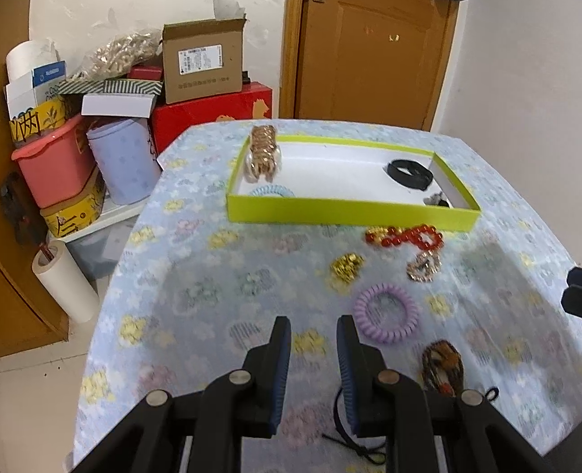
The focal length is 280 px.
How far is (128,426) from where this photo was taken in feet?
0.168

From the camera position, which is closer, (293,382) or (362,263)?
(293,382)

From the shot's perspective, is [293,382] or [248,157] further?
[248,157]

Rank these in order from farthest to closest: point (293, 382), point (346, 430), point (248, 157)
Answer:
point (248, 157)
point (293, 382)
point (346, 430)

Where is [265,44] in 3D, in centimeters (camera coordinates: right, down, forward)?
(-10.9, -71.3, 84.4)

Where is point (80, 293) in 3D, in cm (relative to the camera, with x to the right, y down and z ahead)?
(-65.7, 16.0, 66.0)

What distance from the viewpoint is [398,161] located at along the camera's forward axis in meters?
0.370

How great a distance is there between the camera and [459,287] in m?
0.222

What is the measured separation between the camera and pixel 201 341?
181mm

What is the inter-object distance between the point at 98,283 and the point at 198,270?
2.828 ft

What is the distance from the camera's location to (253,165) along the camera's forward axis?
305 millimetres

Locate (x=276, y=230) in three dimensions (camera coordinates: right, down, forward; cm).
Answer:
(-1.4, -0.6, 27.1)

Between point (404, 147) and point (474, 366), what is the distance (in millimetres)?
317

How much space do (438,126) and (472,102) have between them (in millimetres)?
295

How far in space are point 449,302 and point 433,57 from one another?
1.432 metres

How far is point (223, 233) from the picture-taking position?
0.869 ft

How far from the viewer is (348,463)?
0.119m

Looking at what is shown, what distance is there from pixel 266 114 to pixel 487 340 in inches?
35.62

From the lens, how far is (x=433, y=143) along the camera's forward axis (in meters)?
0.493

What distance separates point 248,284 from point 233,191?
0.361 feet

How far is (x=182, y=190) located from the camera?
1.058ft

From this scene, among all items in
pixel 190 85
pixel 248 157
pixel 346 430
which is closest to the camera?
pixel 346 430

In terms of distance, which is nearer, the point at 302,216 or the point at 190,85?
the point at 302,216
